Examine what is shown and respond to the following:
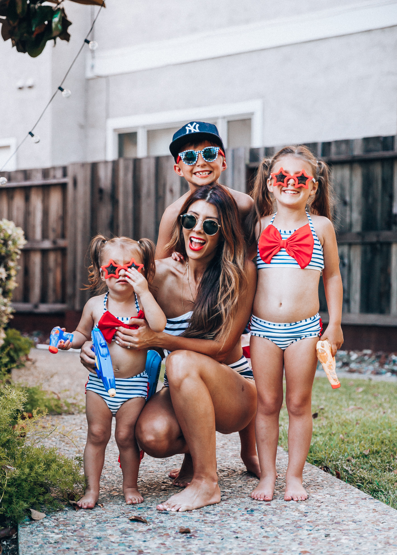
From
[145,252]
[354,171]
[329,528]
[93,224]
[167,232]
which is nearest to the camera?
[329,528]

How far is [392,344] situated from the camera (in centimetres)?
603

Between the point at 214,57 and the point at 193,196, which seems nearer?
the point at 193,196

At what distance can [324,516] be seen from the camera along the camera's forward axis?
7.26 feet

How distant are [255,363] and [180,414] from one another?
44 centimetres

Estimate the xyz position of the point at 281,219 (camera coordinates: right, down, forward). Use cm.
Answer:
(41, -28, 267)

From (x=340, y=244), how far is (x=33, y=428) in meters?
4.33

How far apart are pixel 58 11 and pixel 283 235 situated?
136 cm

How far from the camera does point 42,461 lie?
7.40ft

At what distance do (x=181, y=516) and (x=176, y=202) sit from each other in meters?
1.73

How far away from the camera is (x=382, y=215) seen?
19.7 feet

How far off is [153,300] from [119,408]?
0.49m

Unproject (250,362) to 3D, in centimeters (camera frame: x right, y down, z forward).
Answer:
(27, 43, 279)

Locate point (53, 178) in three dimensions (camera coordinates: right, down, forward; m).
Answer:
(-2.07, -1.42, 7.82)

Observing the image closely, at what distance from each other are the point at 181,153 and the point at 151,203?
3.95 metres

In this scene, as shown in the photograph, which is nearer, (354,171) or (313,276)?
(313,276)

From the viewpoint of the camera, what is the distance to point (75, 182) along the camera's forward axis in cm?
754

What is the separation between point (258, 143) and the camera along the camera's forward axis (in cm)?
820

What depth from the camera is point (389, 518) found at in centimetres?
219

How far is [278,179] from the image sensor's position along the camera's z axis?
2.64 m

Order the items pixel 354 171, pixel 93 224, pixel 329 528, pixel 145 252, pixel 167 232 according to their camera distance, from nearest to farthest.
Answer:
pixel 329 528, pixel 145 252, pixel 167 232, pixel 354 171, pixel 93 224

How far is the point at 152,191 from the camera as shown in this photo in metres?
6.95

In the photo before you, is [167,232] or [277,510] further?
[167,232]
